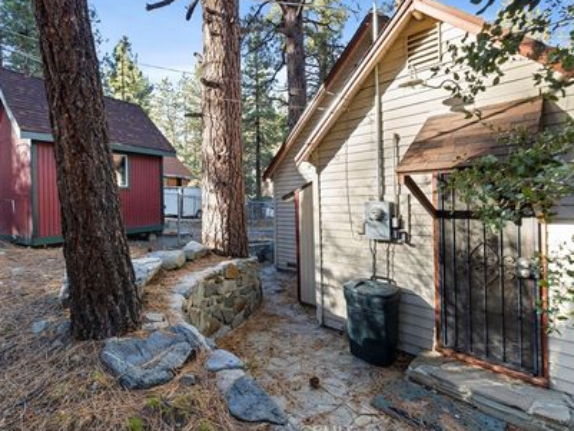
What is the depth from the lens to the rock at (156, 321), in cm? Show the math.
Edges: (142, 322), (168, 322)
True size parallel to the image plane ≈ 22.8 cm
Apparent size = 168 - 142 = 26 px
Focal length ≈ 350 px
Depth = focal length · true size / apparent size = 350 · 22.8 / 26 = 306.9 cm
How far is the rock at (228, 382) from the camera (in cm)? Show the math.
Edges: (220, 391), (242, 369)
True size parallel to the image plane ≈ 21.6 cm
Apparent size = √((242 - 220)² + (391 - 369)²) = 31 px
Depth = focal length · true size / apparent size = 350 · 21.6 / 31 = 243.9 cm
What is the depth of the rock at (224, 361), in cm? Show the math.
Edges: (205, 365), (242, 361)
True size parallel to the image plane ≈ 28.0 cm
Apparent size = √((242 - 205)² + (365 - 361)²) = 37 px
Depth = focal length · true size / apparent size = 350 · 28.0 / 37 = 264.9 cm
